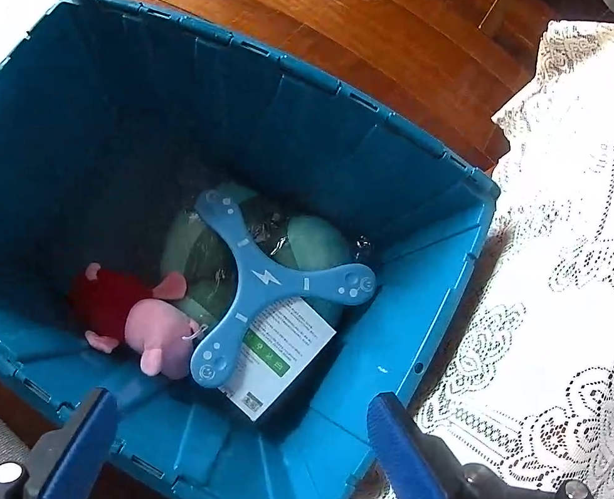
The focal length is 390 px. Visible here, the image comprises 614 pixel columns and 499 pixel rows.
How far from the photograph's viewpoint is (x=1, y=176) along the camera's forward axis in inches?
15.21

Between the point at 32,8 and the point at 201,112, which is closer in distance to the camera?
the point at 201,112

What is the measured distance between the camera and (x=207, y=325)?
18.66 inches

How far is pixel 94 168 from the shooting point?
21.47 inches

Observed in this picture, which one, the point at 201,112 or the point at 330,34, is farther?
the point at 330,34

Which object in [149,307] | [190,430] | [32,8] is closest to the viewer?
[190,430]

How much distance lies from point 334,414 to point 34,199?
0.52 metres

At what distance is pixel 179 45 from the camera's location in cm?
37.1

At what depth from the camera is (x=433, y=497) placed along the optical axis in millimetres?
69

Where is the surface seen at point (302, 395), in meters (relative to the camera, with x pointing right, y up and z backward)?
(-0.002, -0.208, -0.525)

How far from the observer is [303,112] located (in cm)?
40.0

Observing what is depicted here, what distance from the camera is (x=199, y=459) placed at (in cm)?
31.6

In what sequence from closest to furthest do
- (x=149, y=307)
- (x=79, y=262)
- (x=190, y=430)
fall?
(x=190, y=430) < (x=149, y=307) < (x=79, y=262)

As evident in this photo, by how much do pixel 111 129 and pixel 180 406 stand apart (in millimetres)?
453

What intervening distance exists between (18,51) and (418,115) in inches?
26.78

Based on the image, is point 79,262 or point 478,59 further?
point 478,59

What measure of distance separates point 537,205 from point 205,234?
413mm

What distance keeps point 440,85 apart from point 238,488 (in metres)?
0.80

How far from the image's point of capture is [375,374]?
377mm

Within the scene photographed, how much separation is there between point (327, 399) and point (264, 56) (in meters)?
0.39

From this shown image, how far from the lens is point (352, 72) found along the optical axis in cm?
71.1

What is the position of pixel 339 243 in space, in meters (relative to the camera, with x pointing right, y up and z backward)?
(0.047, 0.009, -0.550)

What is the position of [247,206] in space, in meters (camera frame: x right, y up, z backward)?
(-0.083, 0.061, -0.538)
